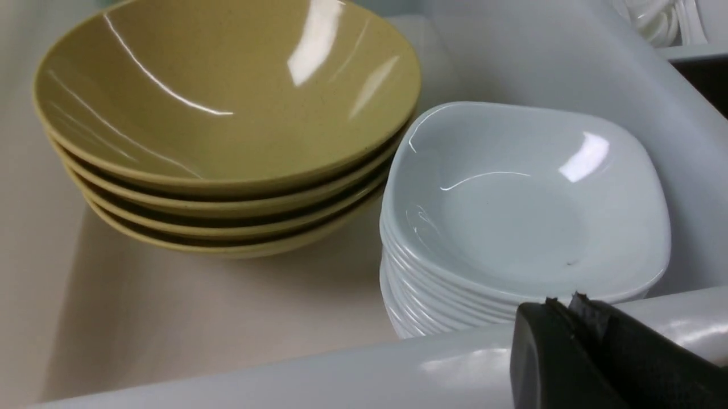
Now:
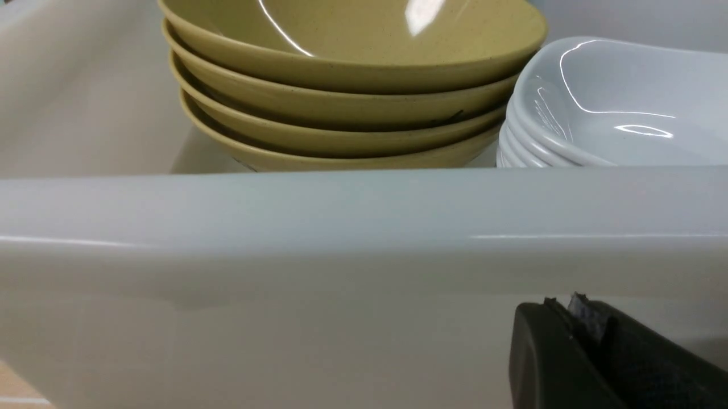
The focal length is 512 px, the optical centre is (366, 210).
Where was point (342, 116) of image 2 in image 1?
[237, 216]
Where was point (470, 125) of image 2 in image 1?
[356, 197]
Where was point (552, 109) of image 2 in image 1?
[422, 189]
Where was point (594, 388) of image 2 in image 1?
on the gripper
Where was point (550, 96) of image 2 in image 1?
[419, 176]
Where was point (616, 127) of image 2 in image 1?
[478, 191]
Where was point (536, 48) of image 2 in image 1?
[405, 118]
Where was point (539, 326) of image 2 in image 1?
on the gripper
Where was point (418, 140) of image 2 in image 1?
[311, 221]
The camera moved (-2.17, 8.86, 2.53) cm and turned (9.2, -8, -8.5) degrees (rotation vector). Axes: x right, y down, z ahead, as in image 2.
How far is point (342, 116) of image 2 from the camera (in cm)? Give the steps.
Match in image 1: (237, 216)
Lens distortion: small
With the camera's turn undone = (237, 216) rotated by (-9.2, 8, 8.5) degrees = (304, 284)
Disparity in y = 284 - 116 = 168 px
Pixels from centre = 284 - 210 = 74 px
Depth = (focal length × move down - pixels from centre × move ahead) / disparity = (512 × 8.86 - 74 × 2.53) / 168 = (4536.32 - 187.22) / 168 = 4349.1 / 168 = 25.9 cm
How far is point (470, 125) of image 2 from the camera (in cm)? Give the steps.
Match in image 1: (356, 197)
Lens distortion: small
With the camera's turn undone = (356, 197) rotated by (-9.2, 8, 8.5) degrees = (424, 284)
Disparity in y = 284 - 125 = 159 px
Pixels from centre = 284 - 210 = 74 px
Depth = (focal length × move down - pixels from centre × move ahead) / disparity = (512 × 8.86 - 74 × 2.53) / 159 = (4536.32 - 187.22) / 159 = 4349.1 / 159 = 27.4 cm
